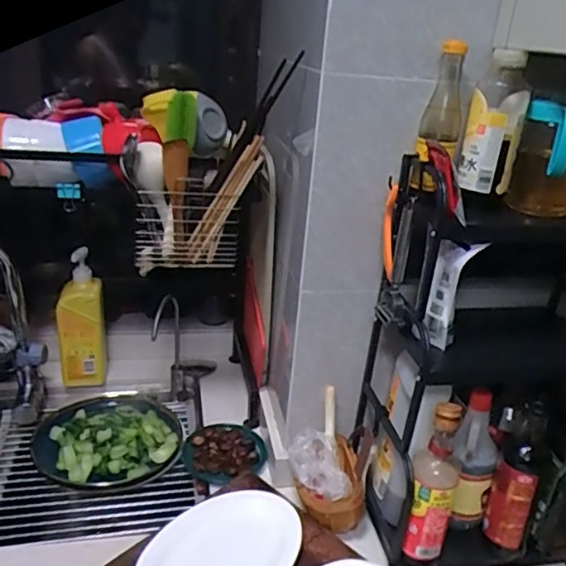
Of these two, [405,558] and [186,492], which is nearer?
[405,558]

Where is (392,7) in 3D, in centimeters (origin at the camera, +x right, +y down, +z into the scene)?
(13.3, -33.6, 70.2)

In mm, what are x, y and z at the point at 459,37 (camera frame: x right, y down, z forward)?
(227, -315, 741)

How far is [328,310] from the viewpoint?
899 millimetres

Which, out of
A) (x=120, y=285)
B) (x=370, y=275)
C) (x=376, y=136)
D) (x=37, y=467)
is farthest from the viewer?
(x=120, y=285)

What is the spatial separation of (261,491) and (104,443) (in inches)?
11.81

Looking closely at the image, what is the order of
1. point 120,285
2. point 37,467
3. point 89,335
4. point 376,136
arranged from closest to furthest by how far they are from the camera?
point 376,136
point 37,467
point 89,335
point 120,285

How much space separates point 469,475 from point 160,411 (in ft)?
1.990

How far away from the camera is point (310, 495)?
2.832 ft

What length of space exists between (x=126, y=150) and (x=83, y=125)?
0.462ft

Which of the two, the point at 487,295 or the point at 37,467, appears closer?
the point at 487,295

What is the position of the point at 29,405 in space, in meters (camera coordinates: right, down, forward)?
(-0.484, 0.233, 1.101)

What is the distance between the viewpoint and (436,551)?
775 millimetres

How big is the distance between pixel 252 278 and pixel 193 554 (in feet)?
1.844

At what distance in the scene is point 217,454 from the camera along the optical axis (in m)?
1.024

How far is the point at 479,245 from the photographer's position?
0.712m

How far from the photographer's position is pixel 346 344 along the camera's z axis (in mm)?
925

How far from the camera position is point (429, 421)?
30.21 inches

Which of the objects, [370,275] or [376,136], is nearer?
[376,136]

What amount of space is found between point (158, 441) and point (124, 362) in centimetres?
31.4

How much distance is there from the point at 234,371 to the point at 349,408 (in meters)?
0.436

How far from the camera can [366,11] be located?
0.689 metres

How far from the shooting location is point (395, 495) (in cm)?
85.4
